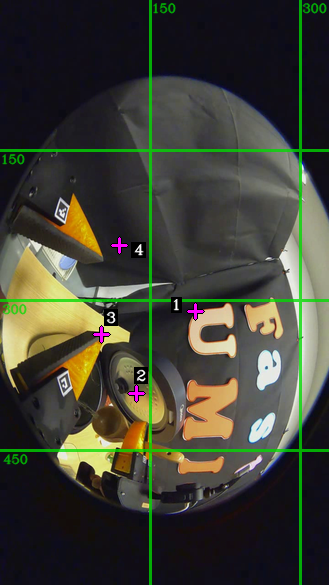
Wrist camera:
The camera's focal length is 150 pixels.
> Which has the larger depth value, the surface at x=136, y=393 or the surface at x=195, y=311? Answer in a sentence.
The surface at x=195, y=311, it's more distant.
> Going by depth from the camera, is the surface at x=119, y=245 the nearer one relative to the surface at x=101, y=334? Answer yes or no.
No
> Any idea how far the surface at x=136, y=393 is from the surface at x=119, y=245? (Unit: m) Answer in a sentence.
I get 0.679m.
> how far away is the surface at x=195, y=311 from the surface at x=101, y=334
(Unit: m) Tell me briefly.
approx 0.830m
